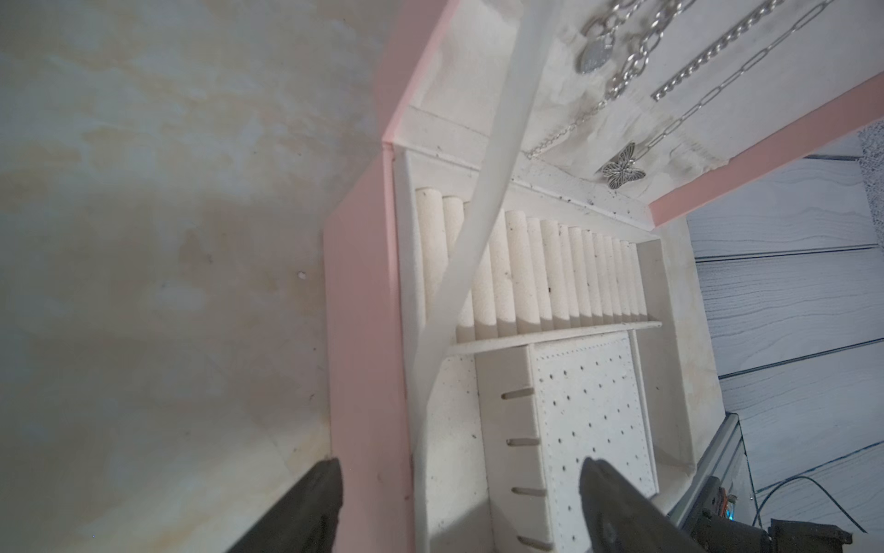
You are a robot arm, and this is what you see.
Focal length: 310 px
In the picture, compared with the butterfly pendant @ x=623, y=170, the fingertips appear lower.
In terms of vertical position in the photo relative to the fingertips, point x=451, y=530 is further down.
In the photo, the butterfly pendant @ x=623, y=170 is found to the right of the gripper.
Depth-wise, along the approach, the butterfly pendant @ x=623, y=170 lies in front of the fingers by 0.13 meters.
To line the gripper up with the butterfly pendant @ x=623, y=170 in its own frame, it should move 0.10 meters right and 0.06 meters up.
